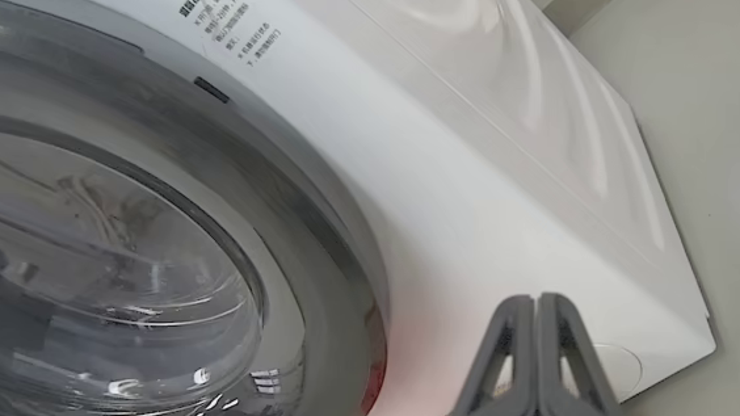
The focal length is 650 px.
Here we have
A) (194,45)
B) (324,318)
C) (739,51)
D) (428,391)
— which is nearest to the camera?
(194,45)

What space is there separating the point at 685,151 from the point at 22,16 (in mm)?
636

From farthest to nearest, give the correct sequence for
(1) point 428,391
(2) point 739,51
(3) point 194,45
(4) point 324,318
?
(2) point 739,51
(1) point 428,391
(4) point 324,318
(3) point 194,45

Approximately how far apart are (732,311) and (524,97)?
275 millimetres

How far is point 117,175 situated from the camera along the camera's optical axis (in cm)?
43.2

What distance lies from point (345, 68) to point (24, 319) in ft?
1.372

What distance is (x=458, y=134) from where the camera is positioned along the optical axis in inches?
15.89

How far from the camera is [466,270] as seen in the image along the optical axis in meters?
0.471

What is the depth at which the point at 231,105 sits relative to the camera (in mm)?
387

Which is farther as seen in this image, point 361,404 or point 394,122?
point 361,404

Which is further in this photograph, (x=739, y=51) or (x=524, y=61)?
(x=739, y=51)

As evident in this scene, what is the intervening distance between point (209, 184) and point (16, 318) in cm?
32.9

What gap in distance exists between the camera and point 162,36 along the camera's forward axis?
381mm

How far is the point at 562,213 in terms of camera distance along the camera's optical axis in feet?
1.454

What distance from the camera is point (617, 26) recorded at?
3.200ft

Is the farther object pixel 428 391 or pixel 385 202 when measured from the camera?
pixel 428 391

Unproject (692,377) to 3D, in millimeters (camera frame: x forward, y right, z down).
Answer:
(536, 287, 155)

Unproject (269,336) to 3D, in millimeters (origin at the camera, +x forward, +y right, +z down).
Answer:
(503, -72, 96)

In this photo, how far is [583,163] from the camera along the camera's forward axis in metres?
0.532

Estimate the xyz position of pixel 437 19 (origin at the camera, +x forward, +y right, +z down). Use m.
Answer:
(0.490, 0.050, -0.143)

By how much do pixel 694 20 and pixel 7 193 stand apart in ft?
2.595

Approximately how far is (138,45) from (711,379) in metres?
0.500

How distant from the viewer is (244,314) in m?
0.533
